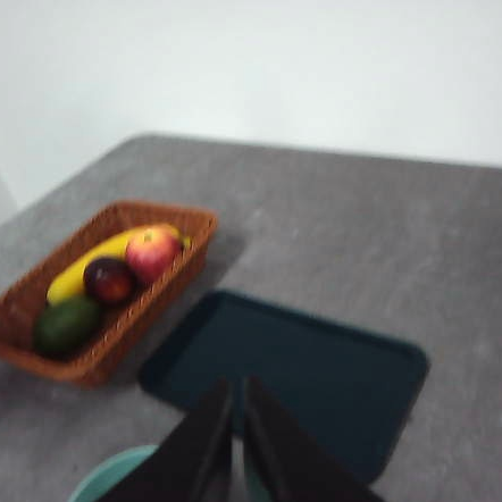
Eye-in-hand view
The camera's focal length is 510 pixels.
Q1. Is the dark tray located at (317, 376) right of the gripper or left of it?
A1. Right

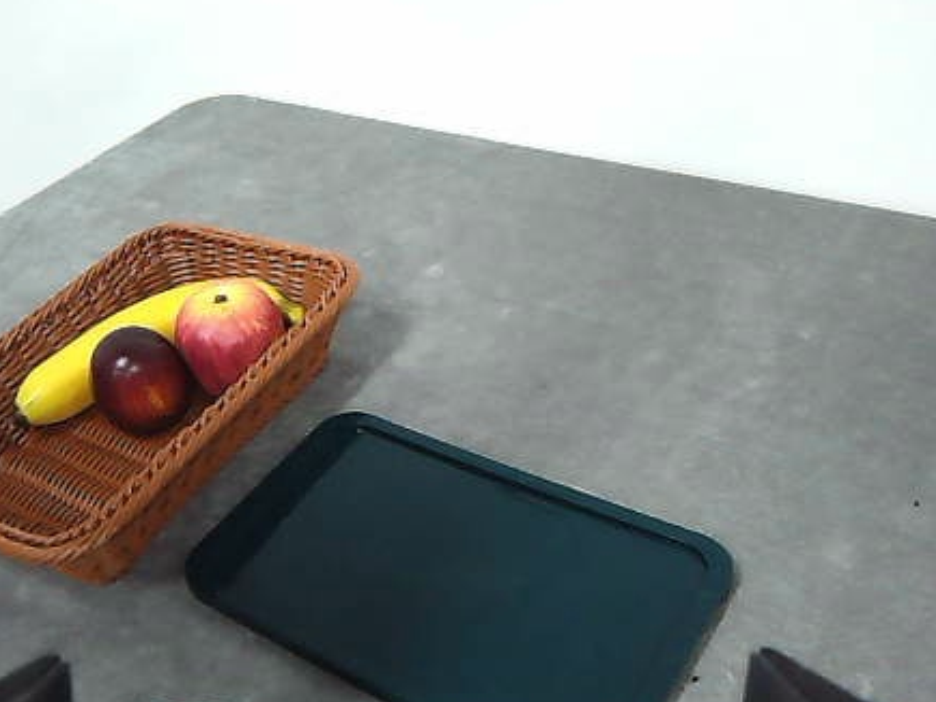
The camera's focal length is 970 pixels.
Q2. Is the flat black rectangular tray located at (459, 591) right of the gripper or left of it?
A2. Right

